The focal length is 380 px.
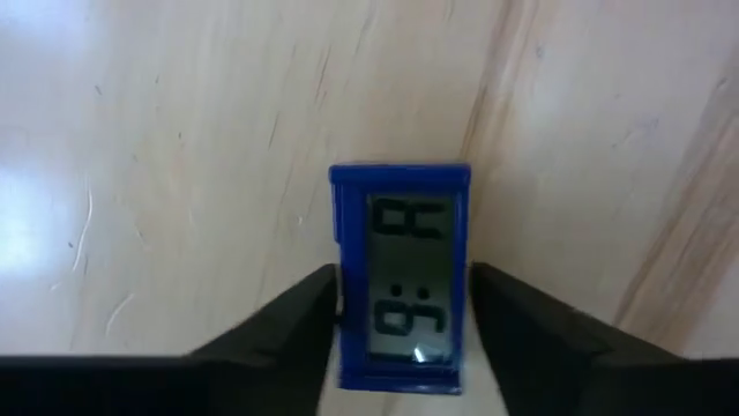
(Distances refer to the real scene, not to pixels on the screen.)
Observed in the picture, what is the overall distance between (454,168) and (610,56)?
1.81 inches

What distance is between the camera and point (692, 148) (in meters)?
0.090

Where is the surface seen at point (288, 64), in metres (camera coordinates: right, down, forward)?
(-0.022, -0.039, 0.097)

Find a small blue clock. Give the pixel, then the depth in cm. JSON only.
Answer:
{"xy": [402, 277], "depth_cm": 9.3}

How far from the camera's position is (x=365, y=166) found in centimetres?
8.9

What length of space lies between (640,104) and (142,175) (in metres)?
0.135

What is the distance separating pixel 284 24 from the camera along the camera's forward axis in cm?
9.5

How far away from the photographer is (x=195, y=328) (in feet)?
0.389

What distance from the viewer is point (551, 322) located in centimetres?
6.9

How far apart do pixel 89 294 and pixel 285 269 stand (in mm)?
68

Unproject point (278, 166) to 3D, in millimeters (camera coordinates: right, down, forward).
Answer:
(-26, -12, 104)

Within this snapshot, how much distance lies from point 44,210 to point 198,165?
0.182ft

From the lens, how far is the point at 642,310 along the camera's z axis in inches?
3.94

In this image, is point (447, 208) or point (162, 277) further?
point (162, 277)

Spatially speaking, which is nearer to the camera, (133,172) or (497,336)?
(497,336)

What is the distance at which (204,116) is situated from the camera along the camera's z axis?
4.06 inches

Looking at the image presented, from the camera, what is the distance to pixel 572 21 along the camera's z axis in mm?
87
